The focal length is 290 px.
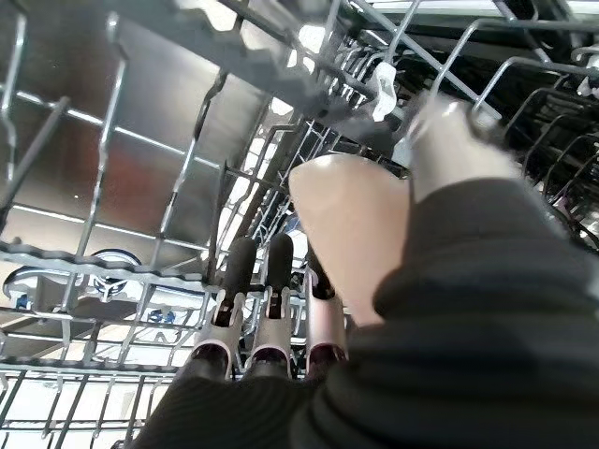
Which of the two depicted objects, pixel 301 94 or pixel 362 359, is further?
pixel 301 94

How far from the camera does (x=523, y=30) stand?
0.136m

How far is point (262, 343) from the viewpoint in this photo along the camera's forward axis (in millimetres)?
99

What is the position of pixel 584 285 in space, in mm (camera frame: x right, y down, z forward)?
(44, 8, 44)

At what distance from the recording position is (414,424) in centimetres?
4.2

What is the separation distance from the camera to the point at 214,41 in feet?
0.249

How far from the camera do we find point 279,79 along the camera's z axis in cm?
8.5

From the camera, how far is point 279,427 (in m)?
0.054

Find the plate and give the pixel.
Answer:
(352, 234)

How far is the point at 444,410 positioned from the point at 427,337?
1.0 cm

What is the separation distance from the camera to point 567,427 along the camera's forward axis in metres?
0.036

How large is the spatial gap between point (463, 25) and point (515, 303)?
26.8cm

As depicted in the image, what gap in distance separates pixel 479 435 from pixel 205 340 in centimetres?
7.7

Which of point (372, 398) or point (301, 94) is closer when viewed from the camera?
point (372, 398)

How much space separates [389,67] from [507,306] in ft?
0.468

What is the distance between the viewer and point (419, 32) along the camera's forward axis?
0.852ft

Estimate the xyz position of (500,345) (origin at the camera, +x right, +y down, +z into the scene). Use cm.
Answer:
(3.1, 1.7, 4.3)
